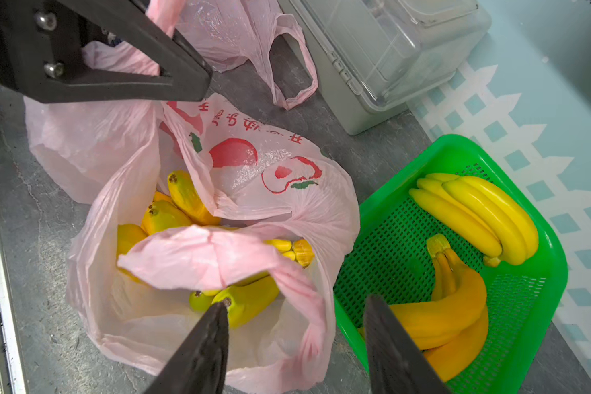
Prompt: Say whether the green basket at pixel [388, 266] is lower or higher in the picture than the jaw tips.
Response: higher

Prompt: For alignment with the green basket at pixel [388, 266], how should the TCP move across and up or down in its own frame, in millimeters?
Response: 156 right / 244 down

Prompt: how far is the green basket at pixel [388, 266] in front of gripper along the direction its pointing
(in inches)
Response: 10.8

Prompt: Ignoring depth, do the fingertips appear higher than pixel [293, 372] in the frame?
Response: yes

